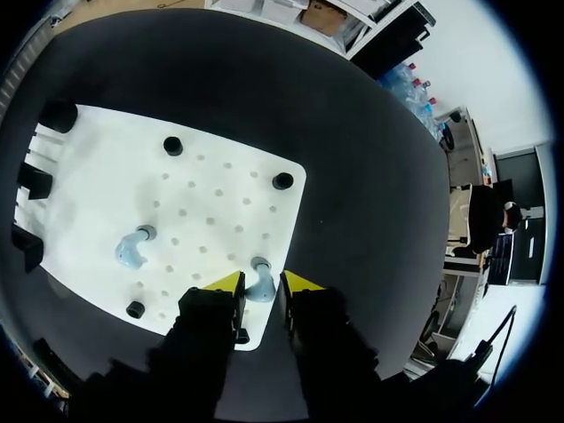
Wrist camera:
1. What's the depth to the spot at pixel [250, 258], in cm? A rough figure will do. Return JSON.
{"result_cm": 13}
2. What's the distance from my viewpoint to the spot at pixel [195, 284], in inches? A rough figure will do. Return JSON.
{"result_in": 4}
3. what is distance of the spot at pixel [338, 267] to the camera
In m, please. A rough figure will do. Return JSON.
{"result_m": 0.16}
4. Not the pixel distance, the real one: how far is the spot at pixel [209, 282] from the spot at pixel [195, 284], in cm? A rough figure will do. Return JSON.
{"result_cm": 1}
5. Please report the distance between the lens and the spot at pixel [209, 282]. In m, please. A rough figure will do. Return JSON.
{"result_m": 0.12}
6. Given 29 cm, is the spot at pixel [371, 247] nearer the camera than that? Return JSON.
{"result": true}
